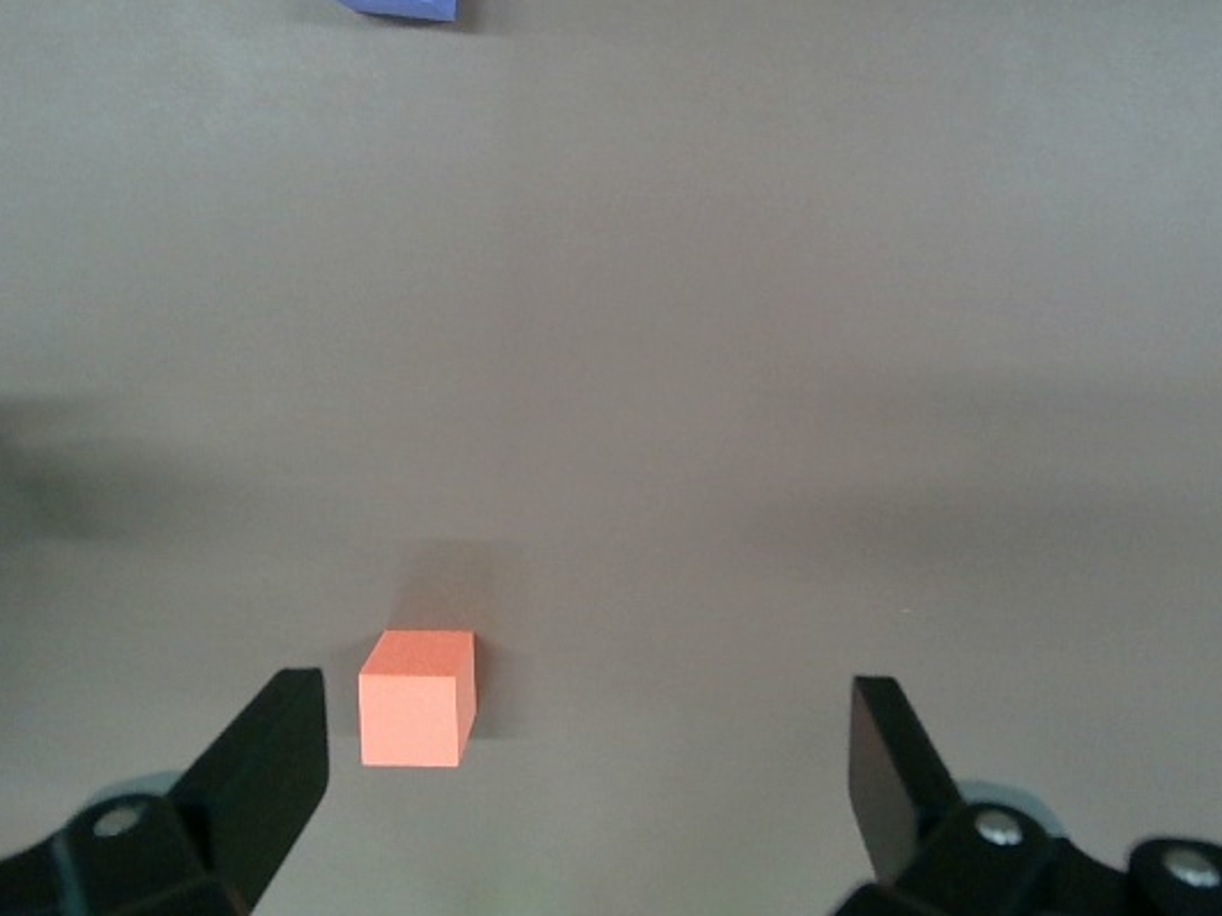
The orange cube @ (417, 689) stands 5.8 cm high.
